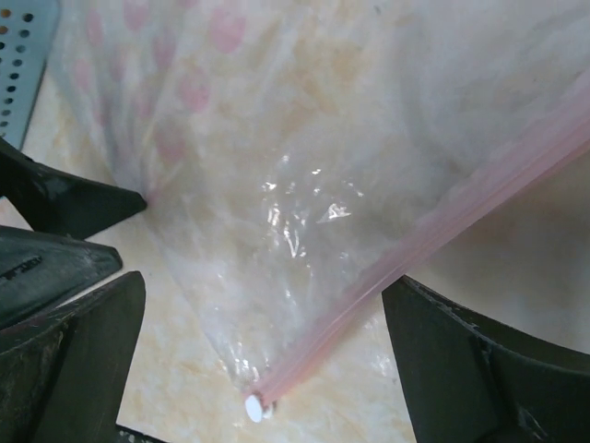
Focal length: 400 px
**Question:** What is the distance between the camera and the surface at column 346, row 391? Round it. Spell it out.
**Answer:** nineteen centimetres

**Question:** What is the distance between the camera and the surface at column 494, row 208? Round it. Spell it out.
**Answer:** fourteen centimetres

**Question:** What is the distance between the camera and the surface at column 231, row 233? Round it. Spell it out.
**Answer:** twenty-three centimetres

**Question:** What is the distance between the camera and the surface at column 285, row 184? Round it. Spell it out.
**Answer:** twenty centimetres

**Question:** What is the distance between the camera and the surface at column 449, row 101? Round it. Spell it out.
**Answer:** fifteen centimetres

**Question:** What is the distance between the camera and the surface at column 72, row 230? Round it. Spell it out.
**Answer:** twenty-seven centimetres

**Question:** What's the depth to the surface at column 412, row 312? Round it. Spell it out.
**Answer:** twelve centimetres

